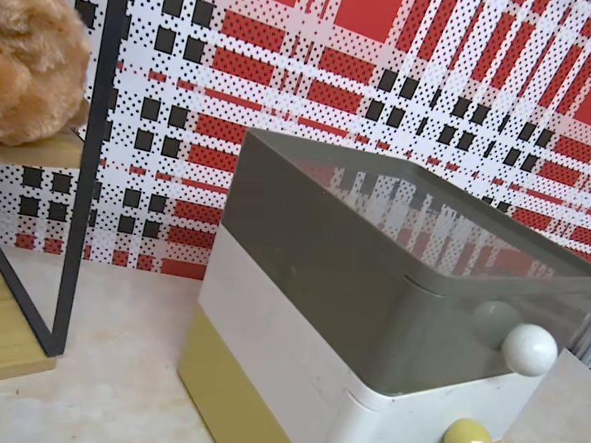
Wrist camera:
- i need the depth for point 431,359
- Around 26.3 cm.
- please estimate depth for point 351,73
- Close to 59.6 cm.
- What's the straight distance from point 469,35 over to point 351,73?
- Around 14.2 cm, point to point.
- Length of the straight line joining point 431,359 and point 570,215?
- ~62.5 cm
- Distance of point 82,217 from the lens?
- Roughly 34.0 cm from the viewpoint.
